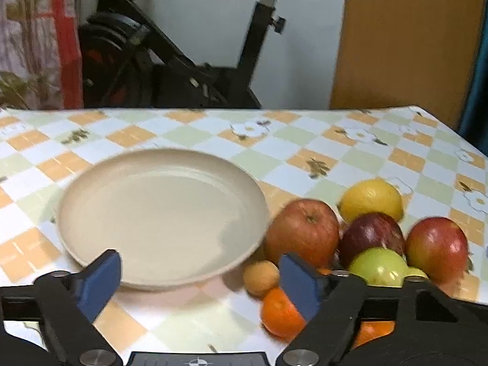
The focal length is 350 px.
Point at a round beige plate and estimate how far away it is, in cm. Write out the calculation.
Position in the image: (160, 214)
Edges: (62, 242), (263, 193)
Size in the image = √((263 - 62)² + (242 - 193)²) = 207 px
Actual size ≈ 18.8 cm
Distance from the camera = focal length · actual size / size in the image = 350 · 18.8 / 207 = 31.8 cm
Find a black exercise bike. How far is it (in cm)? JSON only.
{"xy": [163, 44], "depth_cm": 112.7}
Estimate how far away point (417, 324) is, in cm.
6.2
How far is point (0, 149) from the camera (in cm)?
44.1
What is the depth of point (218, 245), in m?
0.297
